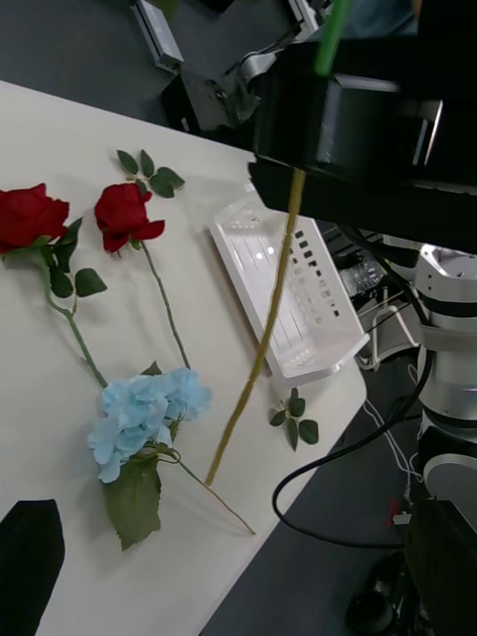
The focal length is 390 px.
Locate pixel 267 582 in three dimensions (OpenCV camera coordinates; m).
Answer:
(0.128, 1.078, 1.569)

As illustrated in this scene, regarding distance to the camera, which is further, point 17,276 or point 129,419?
point 17,276

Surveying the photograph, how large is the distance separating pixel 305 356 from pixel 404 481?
8.562 feet

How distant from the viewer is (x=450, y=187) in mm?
131

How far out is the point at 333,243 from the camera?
135.30 inches

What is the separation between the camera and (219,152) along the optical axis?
903 millimetres

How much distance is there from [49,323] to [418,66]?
1.393ft

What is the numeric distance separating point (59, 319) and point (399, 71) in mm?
423

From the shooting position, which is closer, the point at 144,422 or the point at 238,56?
the point at 144,422

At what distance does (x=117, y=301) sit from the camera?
1.721 feet

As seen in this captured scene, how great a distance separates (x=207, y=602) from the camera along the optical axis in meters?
0.47

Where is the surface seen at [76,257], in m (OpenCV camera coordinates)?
(-0.206, -0.078, 0.499)

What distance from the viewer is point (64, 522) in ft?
1.24

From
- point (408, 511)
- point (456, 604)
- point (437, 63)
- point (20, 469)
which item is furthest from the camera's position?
point (408, 511)

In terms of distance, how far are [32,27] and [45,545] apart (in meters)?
2.20

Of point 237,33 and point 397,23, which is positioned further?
point 237,33

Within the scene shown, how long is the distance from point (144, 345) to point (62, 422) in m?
0.15

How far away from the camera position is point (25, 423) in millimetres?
384

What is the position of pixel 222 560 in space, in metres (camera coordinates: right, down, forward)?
(-0.018, 0.316, 0.503)

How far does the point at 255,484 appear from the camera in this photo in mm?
602

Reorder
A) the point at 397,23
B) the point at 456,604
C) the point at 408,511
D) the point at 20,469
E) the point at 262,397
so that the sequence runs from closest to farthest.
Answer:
1. the point at 456,604
2. the point at 20,469
3. the point at 262,397
4. the point at 397,23
5. the point at 408,511

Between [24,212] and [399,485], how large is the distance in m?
3.10

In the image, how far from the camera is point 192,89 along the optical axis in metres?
2.19
